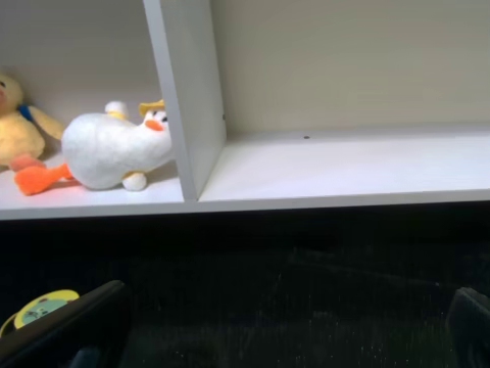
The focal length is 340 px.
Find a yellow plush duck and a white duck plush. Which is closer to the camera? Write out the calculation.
Yellow plush duck: pixel (9, 141), depth ≈ 38.2 cm
White duck plush: pixel (113, 148), depth ≈ 31.6 cm
Depths: 31.6 < 38.2
Closer: white duck plush
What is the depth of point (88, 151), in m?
0.315
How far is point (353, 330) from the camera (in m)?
0.285
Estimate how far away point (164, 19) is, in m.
0.252
